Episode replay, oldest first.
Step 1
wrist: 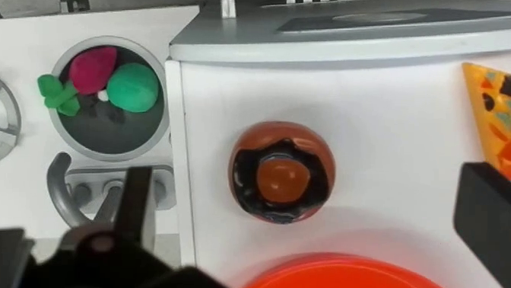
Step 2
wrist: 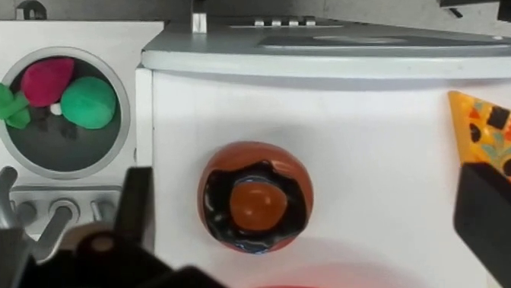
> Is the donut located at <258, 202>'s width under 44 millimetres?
No
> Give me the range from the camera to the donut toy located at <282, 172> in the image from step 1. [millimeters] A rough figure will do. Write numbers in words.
Three hundred eight millimetres
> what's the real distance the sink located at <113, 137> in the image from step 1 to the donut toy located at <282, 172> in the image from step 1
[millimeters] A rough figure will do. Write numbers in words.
Four hundred eighty-one millimetres
